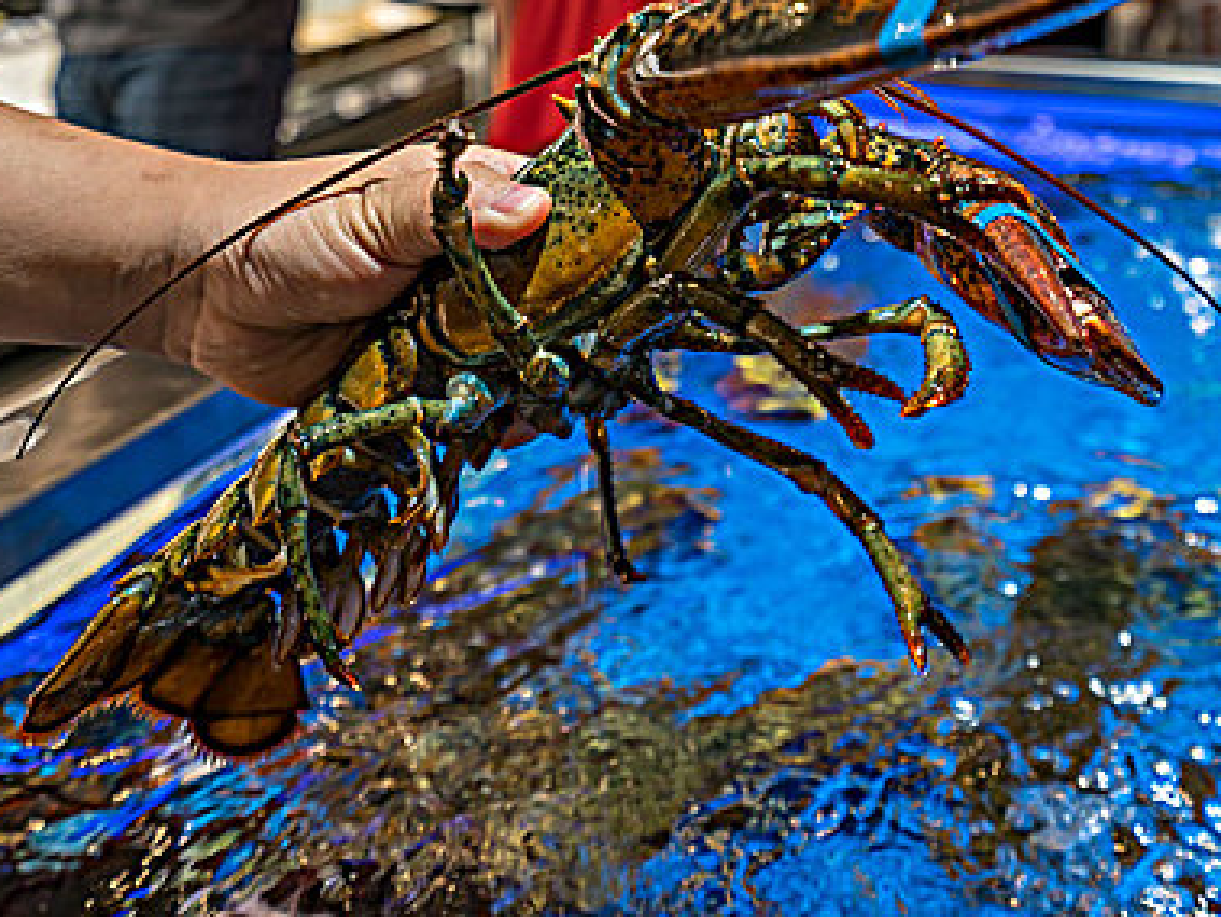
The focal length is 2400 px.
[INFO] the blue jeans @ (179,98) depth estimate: 3.68 m.
